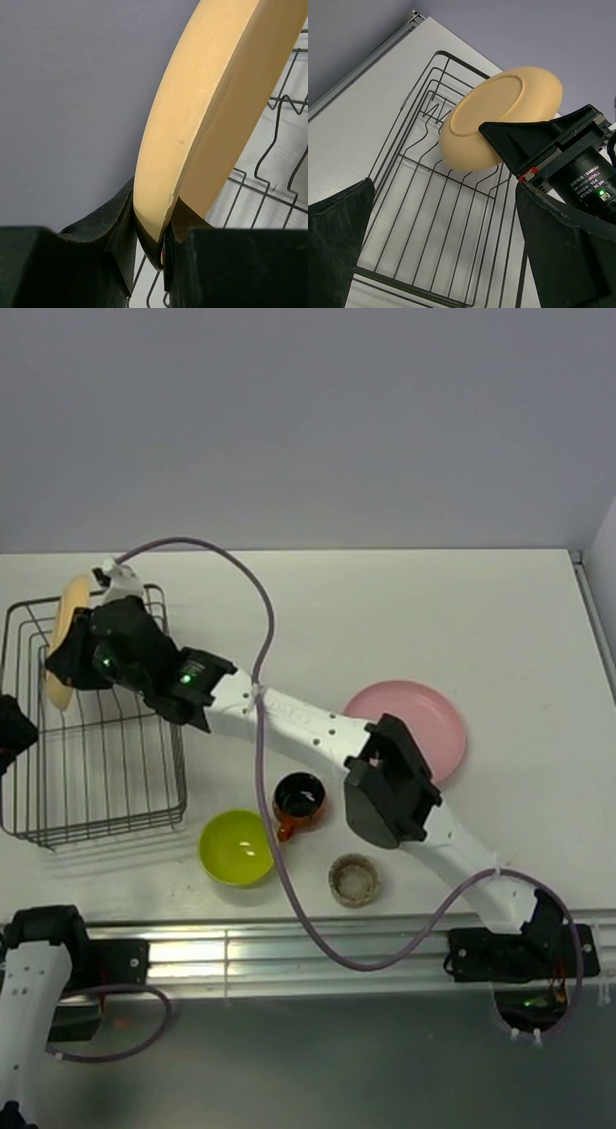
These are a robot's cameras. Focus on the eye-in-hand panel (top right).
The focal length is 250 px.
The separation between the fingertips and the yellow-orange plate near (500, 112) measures 19.3 cm.
